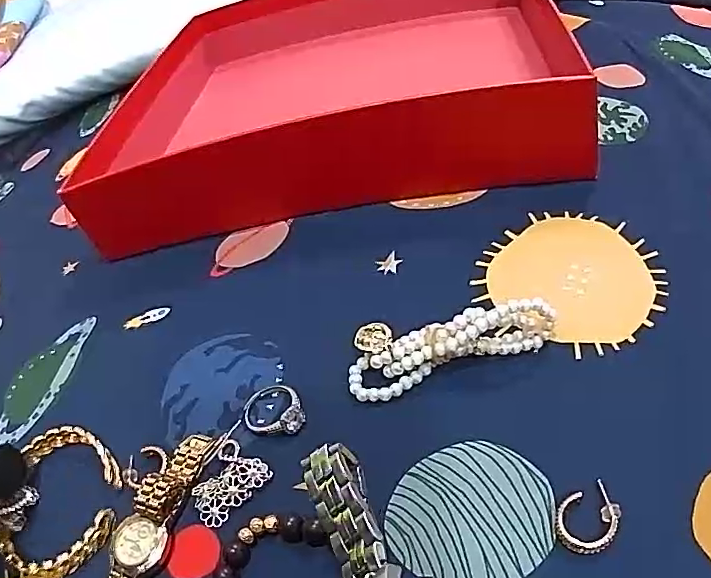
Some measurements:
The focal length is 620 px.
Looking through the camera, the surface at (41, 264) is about 33.2 cm away.
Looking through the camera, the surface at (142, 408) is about 22.5 cm away.
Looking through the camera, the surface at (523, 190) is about 25.5 cm away.
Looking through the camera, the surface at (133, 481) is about 20.2 cm away.
